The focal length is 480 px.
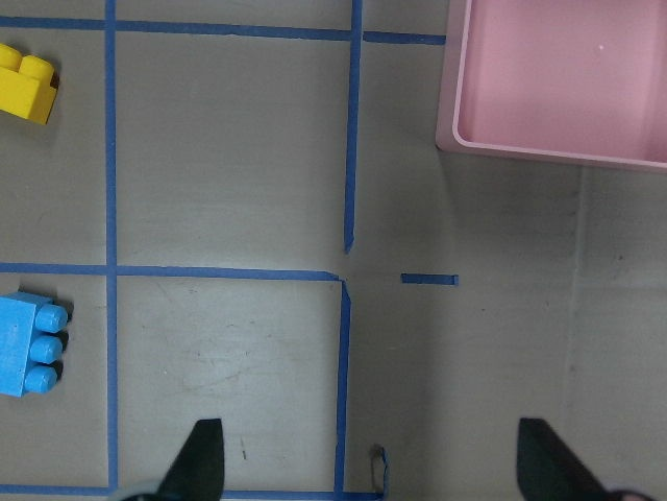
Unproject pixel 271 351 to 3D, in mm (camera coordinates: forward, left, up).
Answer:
(504, 67, -103)

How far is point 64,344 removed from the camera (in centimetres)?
49.8

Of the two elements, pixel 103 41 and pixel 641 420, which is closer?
pixel 103 41

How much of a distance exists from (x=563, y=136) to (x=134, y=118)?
0.430m

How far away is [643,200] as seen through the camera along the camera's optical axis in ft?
1.636

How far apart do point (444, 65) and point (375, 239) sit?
185 mm

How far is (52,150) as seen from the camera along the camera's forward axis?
480 millimetres

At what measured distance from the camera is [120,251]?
49.1 cm

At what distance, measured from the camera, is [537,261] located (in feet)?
1.647

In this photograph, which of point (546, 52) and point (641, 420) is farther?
point (641, 420)

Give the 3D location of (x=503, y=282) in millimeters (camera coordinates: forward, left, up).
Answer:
(503, -175, -31)

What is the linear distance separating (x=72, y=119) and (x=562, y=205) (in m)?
0.501

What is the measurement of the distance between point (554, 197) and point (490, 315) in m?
0.138

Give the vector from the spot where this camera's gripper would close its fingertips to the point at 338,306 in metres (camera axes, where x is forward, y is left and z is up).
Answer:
(0.341, 0.010, 0.002)

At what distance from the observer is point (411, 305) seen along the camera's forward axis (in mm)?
503

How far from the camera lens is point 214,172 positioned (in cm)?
48.6

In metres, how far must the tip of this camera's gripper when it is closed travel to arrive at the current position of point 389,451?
0.392

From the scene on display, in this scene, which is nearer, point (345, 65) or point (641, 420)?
point (345, 65)

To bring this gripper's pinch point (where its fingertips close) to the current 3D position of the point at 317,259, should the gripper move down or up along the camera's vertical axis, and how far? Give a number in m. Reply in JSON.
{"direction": "up", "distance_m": 0.050}

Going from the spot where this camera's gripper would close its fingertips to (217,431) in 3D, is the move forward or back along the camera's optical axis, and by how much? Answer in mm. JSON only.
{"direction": "back", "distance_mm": 22}

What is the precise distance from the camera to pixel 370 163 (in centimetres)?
48.9

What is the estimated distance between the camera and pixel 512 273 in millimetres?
503

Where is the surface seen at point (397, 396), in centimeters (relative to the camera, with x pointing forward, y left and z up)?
(51.2, -6.5, -15.2)

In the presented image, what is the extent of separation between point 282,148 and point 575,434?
1.426ft

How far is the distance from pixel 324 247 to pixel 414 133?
0.147m
